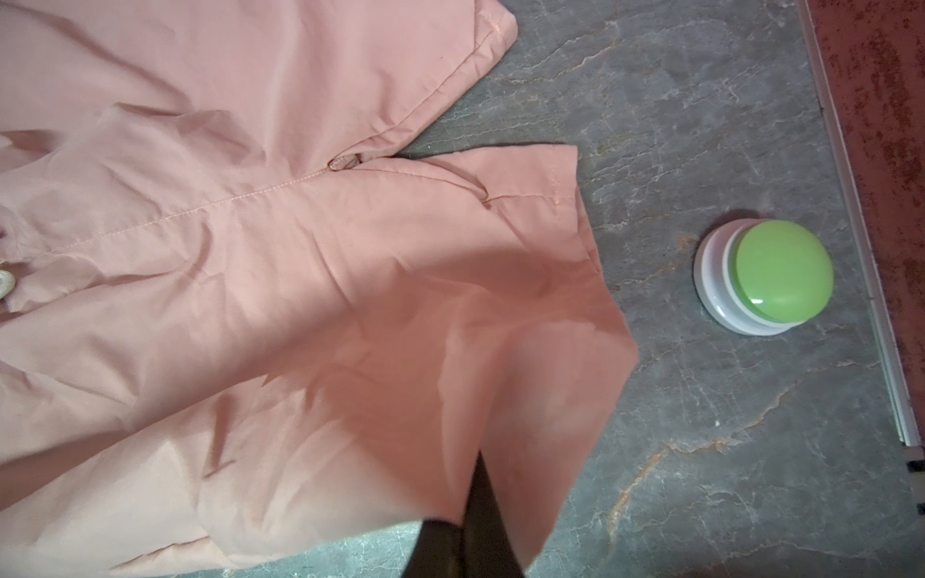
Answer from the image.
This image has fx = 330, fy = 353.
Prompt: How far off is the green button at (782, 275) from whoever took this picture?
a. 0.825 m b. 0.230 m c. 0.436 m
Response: b

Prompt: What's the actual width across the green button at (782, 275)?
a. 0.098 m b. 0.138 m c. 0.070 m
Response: c

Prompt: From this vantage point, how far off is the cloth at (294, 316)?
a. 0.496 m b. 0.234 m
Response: b

